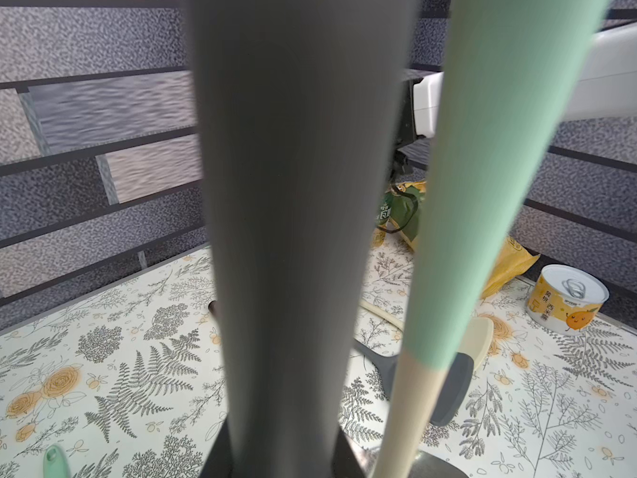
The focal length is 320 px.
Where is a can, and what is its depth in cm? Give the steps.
Position in the image: (568, 295)
Opposite edges: (551, 330), (581, 271)
Apparent span = √((581 - 551)² + (330 - 271)²) = 66 px
True span ≈ 9.1 cm
Depth = focal length × true span / apparent span = 320 × 9.1 / 66 = 44.1 cm
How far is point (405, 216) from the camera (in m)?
0.587
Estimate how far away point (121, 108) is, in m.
0.484
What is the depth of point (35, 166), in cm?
44.2
